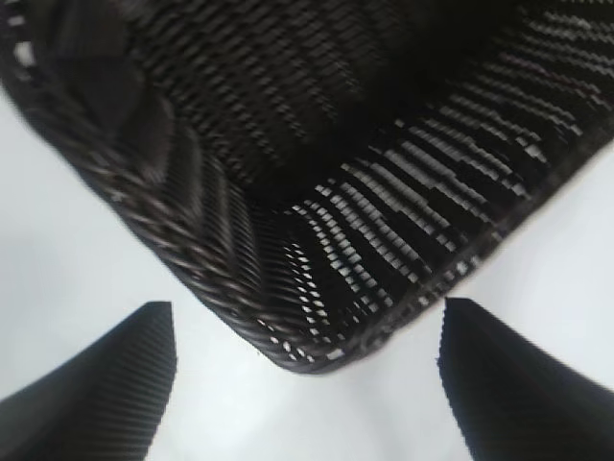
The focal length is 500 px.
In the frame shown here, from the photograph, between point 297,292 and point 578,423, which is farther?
point 297,292

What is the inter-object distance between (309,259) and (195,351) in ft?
0.34

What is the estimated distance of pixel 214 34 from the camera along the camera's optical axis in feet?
0.80

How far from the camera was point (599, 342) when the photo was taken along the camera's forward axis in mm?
451

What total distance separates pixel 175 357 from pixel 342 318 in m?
0.12

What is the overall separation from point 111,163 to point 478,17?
0.23m

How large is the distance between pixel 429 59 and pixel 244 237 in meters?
0.15

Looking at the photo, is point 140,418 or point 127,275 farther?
point 127,275

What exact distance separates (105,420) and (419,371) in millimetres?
336

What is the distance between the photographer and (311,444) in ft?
1.20

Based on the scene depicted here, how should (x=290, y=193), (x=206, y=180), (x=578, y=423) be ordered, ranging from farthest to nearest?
(x=290, y=193) > (x=206, y=180) > (x=578, y=423)

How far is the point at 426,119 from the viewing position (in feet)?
0.95

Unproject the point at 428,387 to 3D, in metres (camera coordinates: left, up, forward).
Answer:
(-0.091, -0.133, 0.391)

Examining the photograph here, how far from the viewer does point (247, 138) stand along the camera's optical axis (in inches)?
10.51

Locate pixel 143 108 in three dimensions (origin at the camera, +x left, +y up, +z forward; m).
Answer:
(0.068, 0.044, 0.201)

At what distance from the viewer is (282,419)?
0.35m

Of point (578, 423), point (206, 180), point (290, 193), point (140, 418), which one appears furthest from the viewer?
point (290, 193)

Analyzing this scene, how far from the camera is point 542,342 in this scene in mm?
423

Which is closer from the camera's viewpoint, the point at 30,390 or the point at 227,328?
the point at 30,390

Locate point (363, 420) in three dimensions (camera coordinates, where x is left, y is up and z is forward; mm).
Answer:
(-38, -153, 376)

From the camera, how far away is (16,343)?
0.27 meters

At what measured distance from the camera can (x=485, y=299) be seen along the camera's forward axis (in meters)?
0.38

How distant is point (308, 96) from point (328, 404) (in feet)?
0.72
